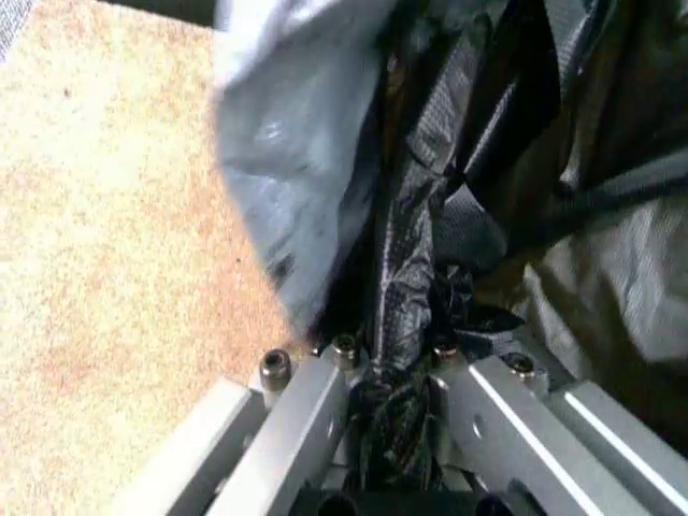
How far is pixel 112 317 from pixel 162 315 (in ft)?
0.15

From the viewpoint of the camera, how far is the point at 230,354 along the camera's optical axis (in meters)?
0.35

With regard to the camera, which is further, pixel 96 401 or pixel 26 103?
pixel 26 103

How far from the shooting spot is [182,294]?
358 millimetres

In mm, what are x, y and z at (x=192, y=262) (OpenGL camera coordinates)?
(-159, 0, -369)

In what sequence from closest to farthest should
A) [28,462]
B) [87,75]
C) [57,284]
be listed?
1. [28,462]
2. [57,284]
3. [87,75]

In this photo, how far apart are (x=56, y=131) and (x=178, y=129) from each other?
0.13m

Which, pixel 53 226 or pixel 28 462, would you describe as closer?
pixel 28 462

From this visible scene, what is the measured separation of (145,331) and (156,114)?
198 mm

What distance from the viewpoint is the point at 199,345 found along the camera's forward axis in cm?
34.7

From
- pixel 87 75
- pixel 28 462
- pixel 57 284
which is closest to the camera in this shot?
pixel 28 462

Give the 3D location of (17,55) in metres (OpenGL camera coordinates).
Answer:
(-0.380, 0.183, -0.405)

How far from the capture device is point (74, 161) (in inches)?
14.88

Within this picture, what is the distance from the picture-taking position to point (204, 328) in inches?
13.89

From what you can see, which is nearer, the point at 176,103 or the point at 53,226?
the point at 53,226

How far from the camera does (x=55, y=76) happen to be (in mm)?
403

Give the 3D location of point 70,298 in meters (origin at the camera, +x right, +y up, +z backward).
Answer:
(-0.266, -0.026, -0.338)

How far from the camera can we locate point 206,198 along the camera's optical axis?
392 mm

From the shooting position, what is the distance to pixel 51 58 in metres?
0.41

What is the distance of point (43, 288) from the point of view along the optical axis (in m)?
0.34

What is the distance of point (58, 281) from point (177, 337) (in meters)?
0.12

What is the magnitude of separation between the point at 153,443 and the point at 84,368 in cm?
8.5

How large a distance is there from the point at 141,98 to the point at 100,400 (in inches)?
10.29
